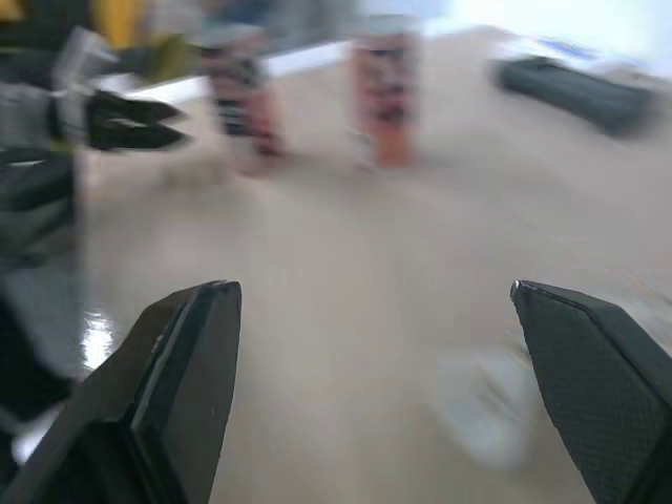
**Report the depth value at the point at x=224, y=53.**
39.7 centimeters

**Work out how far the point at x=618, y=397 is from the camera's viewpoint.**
6.5 centimeters

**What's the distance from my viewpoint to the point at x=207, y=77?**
41.1 centimeters

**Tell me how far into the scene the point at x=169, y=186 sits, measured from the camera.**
48.2 centimeters

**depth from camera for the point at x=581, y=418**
7.5 centimeters

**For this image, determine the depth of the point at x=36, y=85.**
40.5 centimeters

